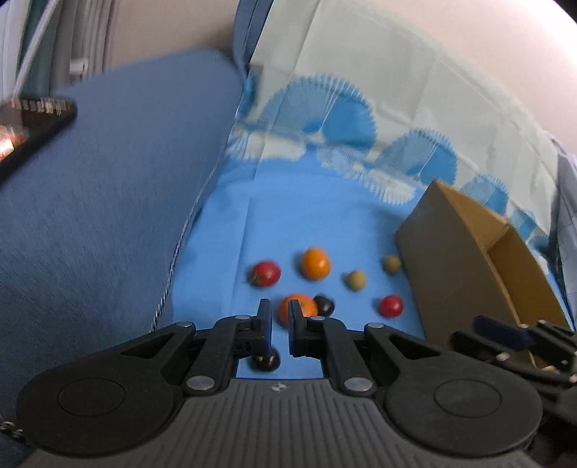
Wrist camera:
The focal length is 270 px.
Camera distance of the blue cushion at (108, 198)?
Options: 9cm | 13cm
13cm
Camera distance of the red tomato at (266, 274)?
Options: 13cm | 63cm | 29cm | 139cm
29cm
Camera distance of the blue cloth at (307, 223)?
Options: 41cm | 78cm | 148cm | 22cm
41cm
